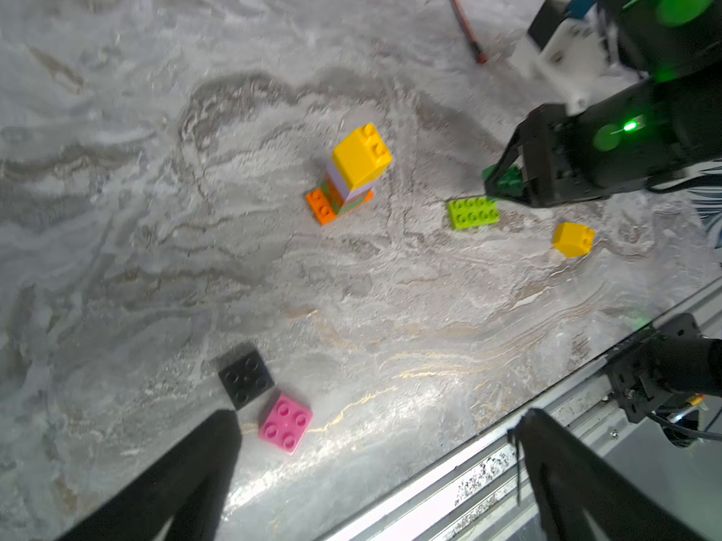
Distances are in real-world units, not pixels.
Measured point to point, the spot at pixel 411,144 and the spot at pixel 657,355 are 411 mm apart.
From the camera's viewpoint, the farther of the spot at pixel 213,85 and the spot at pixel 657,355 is the spot at pixel 657,355.
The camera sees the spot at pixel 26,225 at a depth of 245 mm.
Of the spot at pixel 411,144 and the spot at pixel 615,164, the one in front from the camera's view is the spot at pixel 615,164.
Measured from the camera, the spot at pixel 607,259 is 408 mm away.
